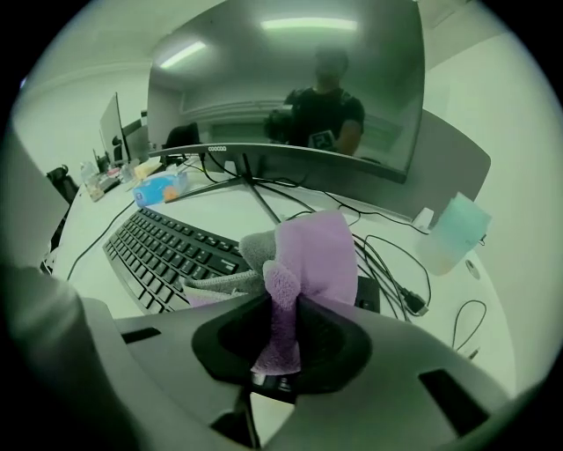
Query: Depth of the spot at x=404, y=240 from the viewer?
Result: 233 mm
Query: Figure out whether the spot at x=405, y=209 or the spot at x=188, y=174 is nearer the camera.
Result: the spot at x=405, y=209
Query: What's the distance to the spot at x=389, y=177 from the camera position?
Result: 162 mm
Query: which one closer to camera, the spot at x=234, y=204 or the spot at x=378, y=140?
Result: the spot at x=378, y=140
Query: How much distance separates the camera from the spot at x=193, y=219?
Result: 245 mm
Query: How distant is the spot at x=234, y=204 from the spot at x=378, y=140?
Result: 290 mm
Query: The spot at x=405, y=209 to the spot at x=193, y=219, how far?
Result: 503 mm
